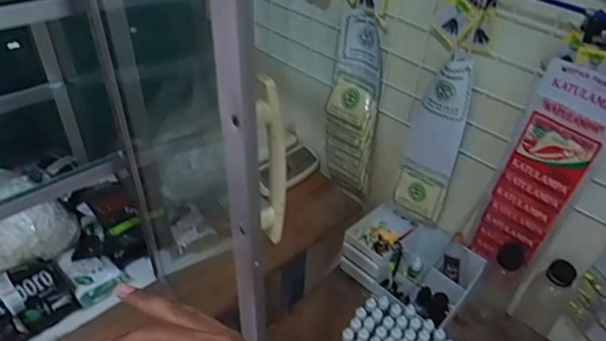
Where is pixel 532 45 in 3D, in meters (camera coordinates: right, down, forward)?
(0.313, -0.170, 0.613)

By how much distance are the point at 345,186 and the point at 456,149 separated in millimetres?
287

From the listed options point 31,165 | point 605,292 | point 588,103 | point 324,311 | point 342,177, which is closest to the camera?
point 588,103

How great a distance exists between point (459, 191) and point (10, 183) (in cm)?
69.4

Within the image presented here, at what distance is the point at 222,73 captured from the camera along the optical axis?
0.293 meters

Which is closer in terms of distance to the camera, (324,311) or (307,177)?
(324,311)

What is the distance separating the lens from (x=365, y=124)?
2.741ft

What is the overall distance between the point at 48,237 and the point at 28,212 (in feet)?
0.154

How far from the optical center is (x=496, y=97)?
26.53 inches

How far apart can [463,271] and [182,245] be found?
1.615 feet

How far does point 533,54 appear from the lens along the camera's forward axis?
0.618 meters

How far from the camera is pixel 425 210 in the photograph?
840 millimetres

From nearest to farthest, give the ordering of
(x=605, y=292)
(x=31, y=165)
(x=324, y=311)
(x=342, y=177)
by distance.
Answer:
(x=605, y=292) → (x=31, y=165) → (x=324, y=311) → (x=342, y=177)

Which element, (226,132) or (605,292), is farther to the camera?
(605,292)

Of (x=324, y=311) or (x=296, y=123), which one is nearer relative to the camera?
(x=324, y=311)

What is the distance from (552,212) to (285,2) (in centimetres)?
59.3

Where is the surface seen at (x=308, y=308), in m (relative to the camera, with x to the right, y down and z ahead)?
(0.011, 0.247, 0.844)

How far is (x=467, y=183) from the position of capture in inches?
30.78

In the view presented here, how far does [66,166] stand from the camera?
0.760 meters

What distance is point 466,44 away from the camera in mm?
664

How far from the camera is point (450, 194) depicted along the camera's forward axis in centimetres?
81.7

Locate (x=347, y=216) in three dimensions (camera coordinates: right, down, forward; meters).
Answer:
(0.089, 0.090, 0.924)

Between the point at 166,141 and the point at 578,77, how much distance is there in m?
0.616
